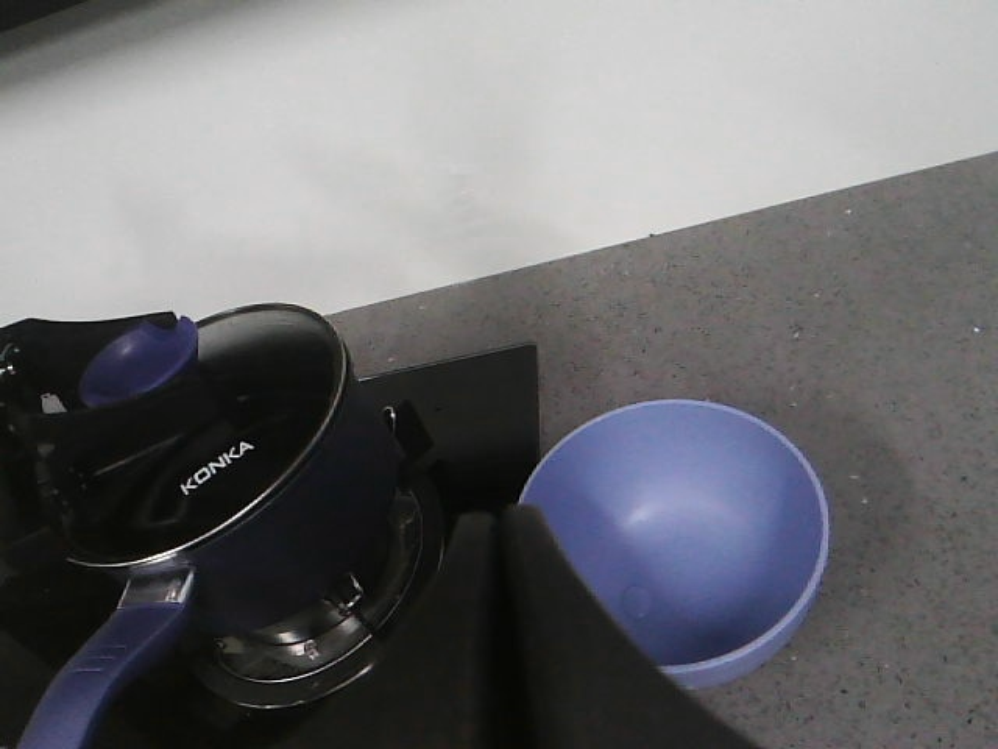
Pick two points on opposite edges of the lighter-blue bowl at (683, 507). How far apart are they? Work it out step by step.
Real size: about 14.7 cm
Edge pixels: (610, 413), (788, 638)
Apparent size = sqrt((788 - 610)^2 + (638 - 413)^2) = 287 px
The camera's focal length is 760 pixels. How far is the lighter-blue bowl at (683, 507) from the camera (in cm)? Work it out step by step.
Distance = focal length * real size / apparent size = 760 * 14.7 / 287 = 38.9 cm
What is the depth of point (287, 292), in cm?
68.1
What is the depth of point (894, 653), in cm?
36.1
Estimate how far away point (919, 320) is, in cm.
49.2
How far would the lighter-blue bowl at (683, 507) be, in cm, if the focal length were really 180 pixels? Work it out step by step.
Distance = focal length * real size / apparent size = 180 * 14.7 / 287 = 9.2 cm
